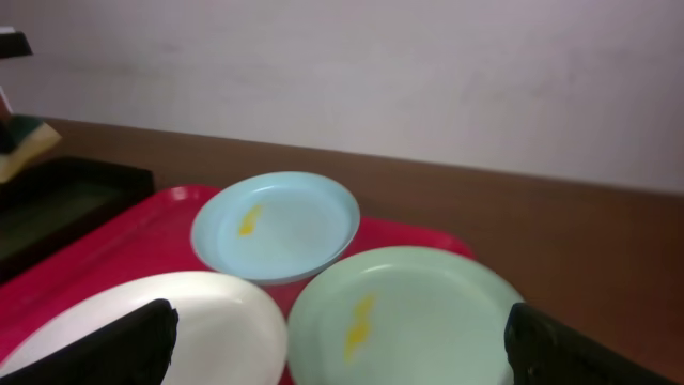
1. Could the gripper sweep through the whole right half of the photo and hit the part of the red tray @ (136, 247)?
no
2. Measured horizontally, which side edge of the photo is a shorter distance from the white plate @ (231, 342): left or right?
left
